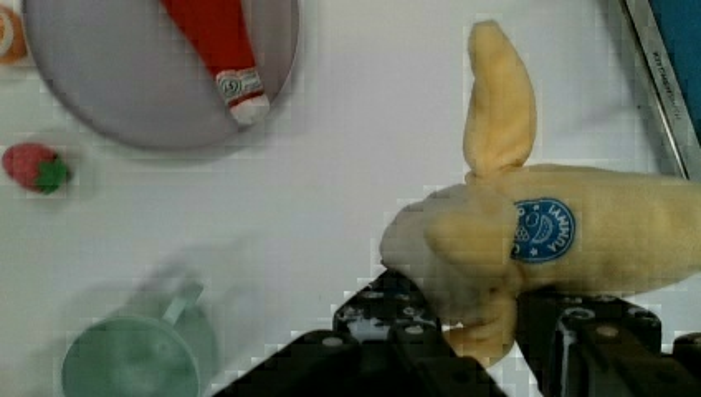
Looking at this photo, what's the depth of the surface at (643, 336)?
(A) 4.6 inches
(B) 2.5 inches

A

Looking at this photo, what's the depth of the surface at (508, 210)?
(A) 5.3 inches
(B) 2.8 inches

A

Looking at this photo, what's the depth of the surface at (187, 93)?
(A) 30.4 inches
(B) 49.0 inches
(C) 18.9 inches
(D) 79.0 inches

C

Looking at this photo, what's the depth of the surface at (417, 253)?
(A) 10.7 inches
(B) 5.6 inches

B

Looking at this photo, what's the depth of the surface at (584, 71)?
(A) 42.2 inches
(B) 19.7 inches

B

